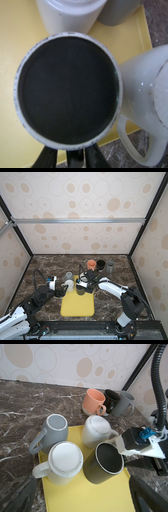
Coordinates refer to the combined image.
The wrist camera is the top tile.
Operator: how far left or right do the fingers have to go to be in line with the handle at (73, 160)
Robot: right: 0.3 centimeters
